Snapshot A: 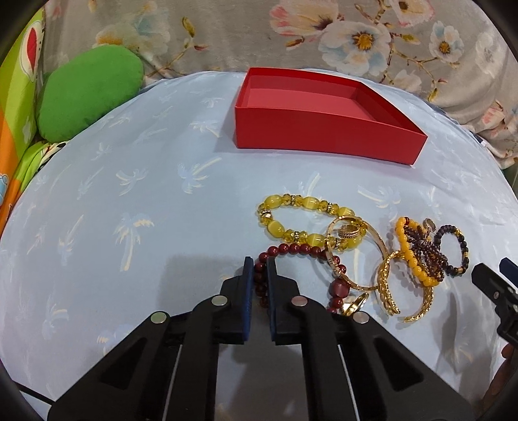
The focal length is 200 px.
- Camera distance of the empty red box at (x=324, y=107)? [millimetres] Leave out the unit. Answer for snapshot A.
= 306
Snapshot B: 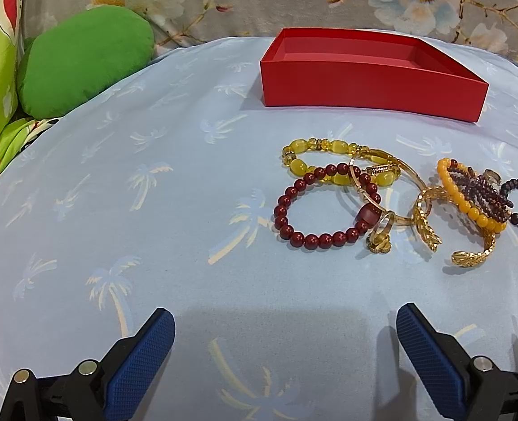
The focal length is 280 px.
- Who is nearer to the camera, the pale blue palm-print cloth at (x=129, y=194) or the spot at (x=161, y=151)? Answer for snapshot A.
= pale blue palm-print cloth at (x=129, y=194)
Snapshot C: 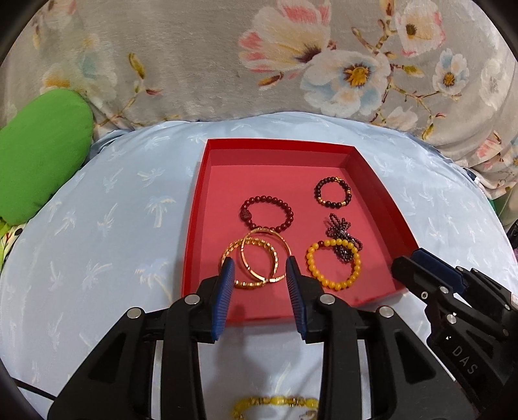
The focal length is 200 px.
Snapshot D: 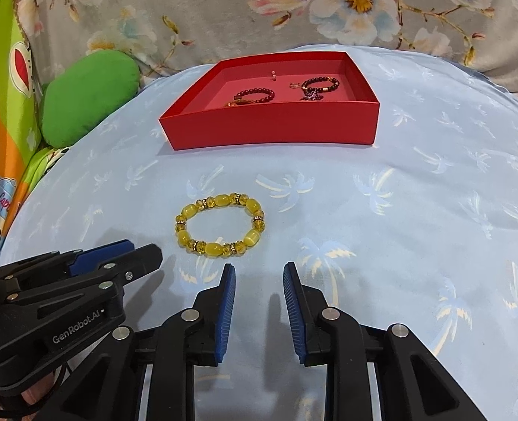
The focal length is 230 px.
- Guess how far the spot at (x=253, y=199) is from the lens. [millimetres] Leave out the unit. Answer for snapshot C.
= 257
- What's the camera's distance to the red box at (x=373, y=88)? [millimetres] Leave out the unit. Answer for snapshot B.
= 231
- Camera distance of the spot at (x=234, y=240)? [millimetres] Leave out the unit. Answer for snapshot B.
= 157
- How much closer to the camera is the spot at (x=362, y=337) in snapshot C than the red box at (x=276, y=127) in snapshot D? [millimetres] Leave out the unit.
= 162
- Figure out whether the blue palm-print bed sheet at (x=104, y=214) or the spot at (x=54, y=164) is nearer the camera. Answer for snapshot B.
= blue palm-print bed sheet at (x=104, y=214)
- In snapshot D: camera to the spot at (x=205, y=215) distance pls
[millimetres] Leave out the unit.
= 197
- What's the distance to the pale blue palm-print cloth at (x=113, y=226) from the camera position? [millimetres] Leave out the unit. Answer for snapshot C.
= 213
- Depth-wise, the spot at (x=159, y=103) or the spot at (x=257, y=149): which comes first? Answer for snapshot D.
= spot at (x=257, y=149)
